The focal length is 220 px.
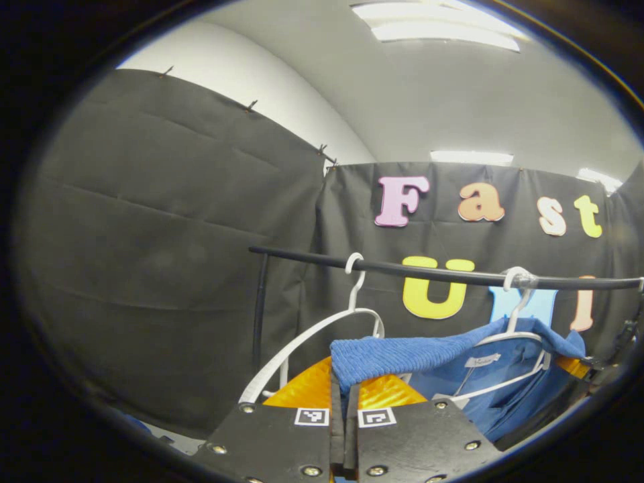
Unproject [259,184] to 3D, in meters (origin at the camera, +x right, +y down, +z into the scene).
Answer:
(-0.322, -0.328, 1.033)

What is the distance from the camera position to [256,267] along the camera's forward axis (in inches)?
38.08

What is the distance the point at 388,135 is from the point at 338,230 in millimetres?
2113

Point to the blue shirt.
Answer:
[424,353]

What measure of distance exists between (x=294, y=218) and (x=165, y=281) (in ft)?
2.49

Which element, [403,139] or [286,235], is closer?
[286,235]

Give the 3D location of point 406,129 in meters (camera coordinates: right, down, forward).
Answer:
(1.015, -1.606, 2.199)

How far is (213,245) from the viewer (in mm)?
815

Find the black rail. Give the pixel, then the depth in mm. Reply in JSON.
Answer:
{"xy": [450, 274], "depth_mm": 236}

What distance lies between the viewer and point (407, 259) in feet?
3.21

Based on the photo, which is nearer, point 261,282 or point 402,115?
point 261,282

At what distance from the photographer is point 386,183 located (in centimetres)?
115.2

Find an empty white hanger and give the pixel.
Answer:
[316,332]

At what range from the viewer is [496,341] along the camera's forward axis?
0.15m

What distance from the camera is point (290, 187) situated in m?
1.19

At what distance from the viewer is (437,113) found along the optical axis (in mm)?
1708

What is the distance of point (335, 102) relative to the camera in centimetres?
199.7

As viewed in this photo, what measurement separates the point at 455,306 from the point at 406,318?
23.9 cm

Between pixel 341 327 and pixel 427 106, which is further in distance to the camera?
pixel 427 106

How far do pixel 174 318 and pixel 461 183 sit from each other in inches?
60.46
